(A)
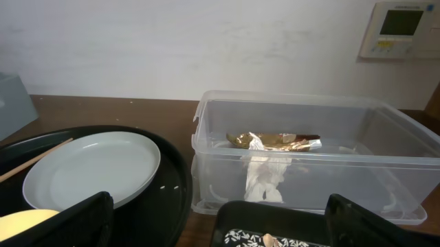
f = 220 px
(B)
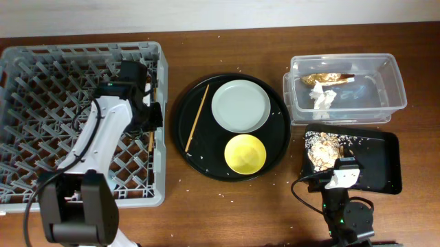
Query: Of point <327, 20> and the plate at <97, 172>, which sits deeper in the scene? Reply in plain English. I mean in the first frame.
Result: Of point <327, 20> and the plate at <97, 172>, the one with the larger depth is point <327, 20>.
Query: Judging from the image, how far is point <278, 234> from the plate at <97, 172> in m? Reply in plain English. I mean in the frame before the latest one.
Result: The straight-line distance between point <278, 234> and the plate at <97, 172> is 0.282 m.
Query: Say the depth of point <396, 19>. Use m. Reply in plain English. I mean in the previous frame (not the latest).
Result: Point <396, 19> lies at roughly 0.485 m from the camera.
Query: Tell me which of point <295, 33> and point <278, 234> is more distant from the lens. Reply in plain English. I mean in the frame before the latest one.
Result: Comparing point <295, 33> with point <278, 234>, the object at greater depth is point <295, 33>.
